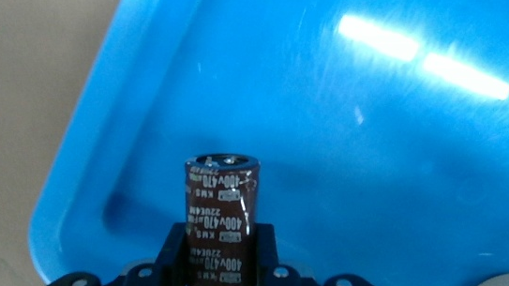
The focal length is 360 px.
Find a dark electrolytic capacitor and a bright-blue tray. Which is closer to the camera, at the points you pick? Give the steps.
Dark electrolytic capacitor: at (221, 181), depth ~ 12.8 cm
Bright-blue tray: at (345, 38), depth ~ 17.4 cm
Comparison: 12.8 < 17.4
Closer: dark electrolytic capacitor
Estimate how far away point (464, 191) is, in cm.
19.0
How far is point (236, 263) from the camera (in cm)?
13.2
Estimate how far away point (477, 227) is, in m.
0.195
